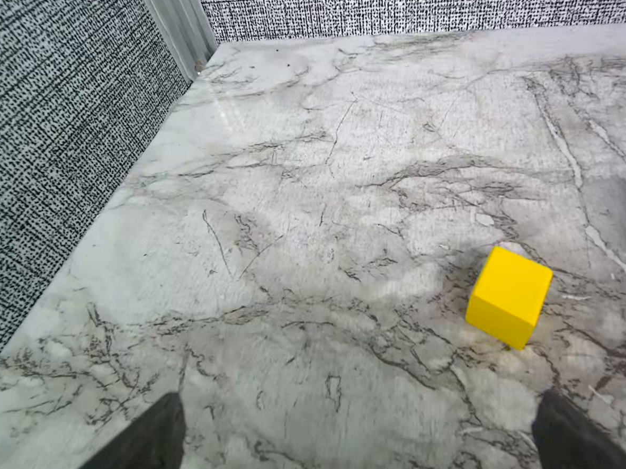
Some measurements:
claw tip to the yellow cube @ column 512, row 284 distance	0.10 metres
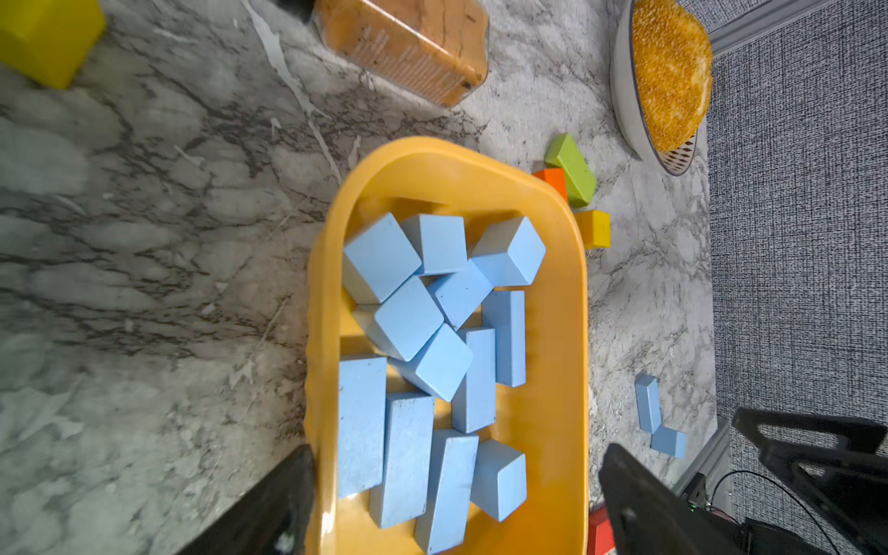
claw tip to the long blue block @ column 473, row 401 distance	0.10 metres
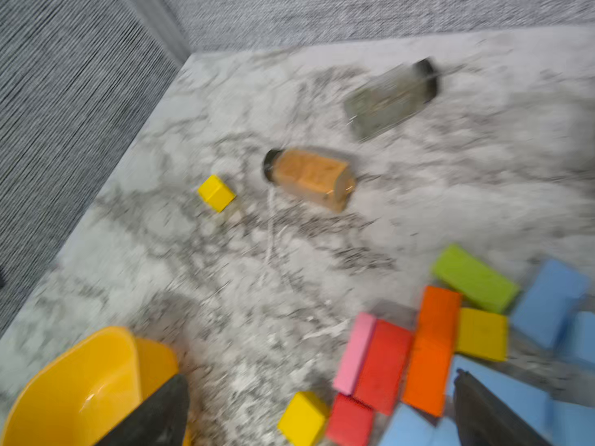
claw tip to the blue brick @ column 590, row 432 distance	0.19 metres
